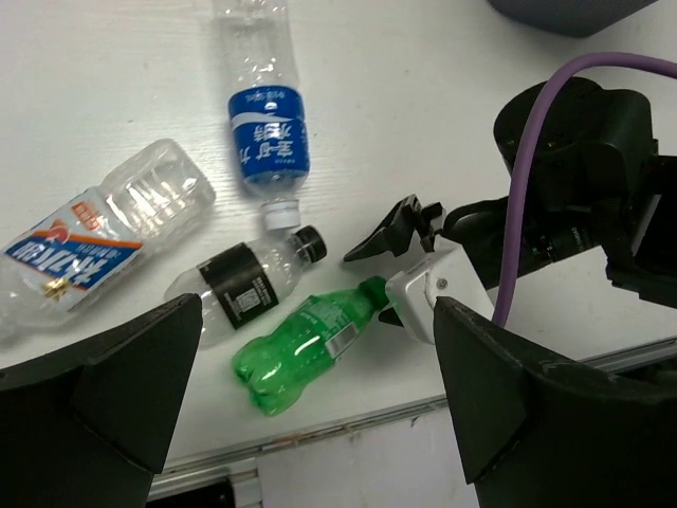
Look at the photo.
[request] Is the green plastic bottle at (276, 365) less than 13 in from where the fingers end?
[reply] yes
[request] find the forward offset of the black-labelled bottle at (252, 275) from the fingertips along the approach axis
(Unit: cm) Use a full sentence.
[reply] The axial distance from the jaws to the black-labelled bottle at (252, 275) is 11 cm.
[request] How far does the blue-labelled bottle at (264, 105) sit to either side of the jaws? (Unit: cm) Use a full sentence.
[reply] Measured sideways from the fingers, the position of the blue-labelled bottle at (264, 105) is 5 cm left.
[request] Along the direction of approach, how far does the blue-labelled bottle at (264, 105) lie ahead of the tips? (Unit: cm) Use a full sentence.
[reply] The axial distance from the jaws to the blue-labelled bottle at (264, 105) is 22 cm.
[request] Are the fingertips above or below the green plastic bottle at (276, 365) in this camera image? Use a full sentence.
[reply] In the camera image, the fingertips are above the green plastic bottle at (276, 365).
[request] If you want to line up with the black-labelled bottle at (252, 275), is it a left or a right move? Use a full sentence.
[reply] To center on the black-labelled bottle at (252, 275), the arm must translate left.
